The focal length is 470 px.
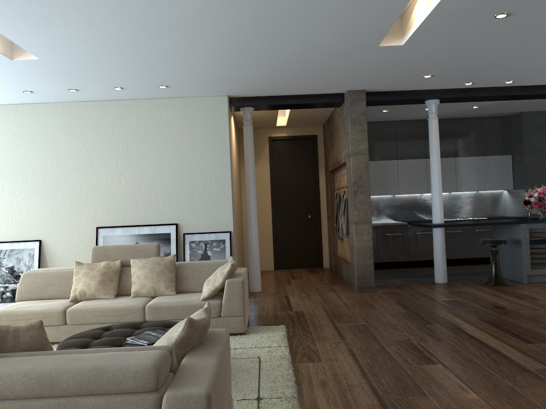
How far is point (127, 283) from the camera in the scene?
529cm

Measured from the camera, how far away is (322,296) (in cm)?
674

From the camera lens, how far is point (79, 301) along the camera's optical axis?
5.15 metres

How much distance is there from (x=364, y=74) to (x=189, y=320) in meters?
4.83

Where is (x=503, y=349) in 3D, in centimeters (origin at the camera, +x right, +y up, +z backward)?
(196, -123, -402)

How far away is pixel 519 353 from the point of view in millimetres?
3893

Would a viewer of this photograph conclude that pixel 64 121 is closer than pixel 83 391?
No

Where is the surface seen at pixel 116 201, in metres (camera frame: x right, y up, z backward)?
(-2.30, 0.04, -6.94)

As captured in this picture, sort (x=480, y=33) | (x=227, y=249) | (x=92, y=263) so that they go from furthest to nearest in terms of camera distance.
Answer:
1. (x=227, y=249)
2. (x=92, y=263)
3. (x=480, y=33)

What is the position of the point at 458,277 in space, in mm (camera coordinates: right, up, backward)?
(3115, -1224, -7949)

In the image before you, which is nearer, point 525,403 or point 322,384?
point 525,403

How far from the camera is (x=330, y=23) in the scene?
4.44 metres

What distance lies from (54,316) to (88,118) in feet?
10.9

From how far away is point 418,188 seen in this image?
9.73 meters

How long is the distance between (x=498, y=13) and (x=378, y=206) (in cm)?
599

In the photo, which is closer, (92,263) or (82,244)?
(92,263)

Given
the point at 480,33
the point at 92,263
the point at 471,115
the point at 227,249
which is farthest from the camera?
the point at 471,115

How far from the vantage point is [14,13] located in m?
3.91

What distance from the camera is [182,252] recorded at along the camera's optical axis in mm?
6952

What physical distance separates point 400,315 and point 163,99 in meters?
4.45

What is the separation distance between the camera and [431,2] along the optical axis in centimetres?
423

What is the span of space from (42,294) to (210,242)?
2.39 metres

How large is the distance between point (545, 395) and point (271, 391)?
1.77 meters
